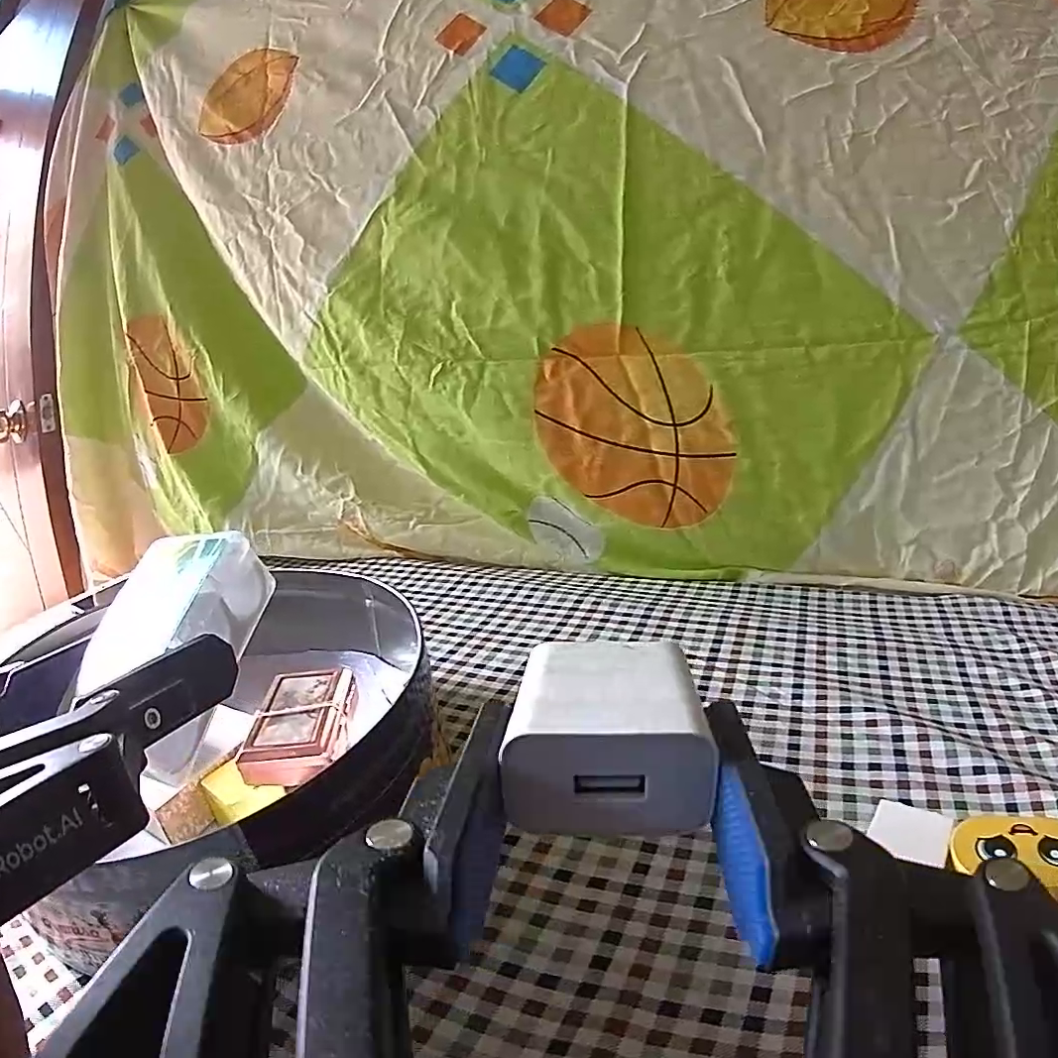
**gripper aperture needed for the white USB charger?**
1.4 inches

